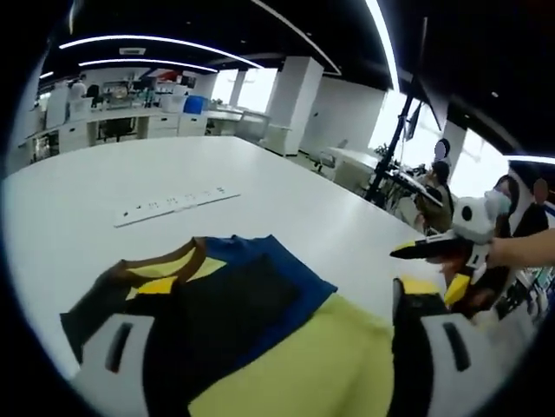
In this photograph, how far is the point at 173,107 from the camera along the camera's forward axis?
1.689m

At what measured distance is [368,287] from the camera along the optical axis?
10.54 inches

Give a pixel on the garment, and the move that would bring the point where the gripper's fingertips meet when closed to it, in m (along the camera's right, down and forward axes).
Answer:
(234, 304), offset (-0.056, 0.066, 0.058)

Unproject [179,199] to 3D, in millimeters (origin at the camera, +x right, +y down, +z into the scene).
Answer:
(-222, -9, 335)

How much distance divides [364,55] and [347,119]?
6.173 feet

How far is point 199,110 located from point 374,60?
360.3 cm

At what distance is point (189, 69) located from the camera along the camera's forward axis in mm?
4956

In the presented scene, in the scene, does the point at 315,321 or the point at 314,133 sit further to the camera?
the point at 314,133

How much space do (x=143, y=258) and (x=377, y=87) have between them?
17.398ft

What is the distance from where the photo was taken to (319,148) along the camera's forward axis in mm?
4896

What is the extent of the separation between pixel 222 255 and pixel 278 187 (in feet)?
1.062

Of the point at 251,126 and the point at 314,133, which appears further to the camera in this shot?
the point at 314,133

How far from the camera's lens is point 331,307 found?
20.6cm

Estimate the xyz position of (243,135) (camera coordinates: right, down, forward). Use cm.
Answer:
(-60.8, -97.9, 245.0)

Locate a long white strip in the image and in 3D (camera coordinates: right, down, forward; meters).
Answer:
(176, 206), at (-0.212, 0.005, 0.311)

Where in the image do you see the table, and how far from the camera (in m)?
[286, 200], 0.477 m

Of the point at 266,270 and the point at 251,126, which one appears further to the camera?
the point at 251,126

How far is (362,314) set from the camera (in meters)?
0.203

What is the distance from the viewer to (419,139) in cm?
341.8

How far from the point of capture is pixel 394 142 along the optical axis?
0.747 metres
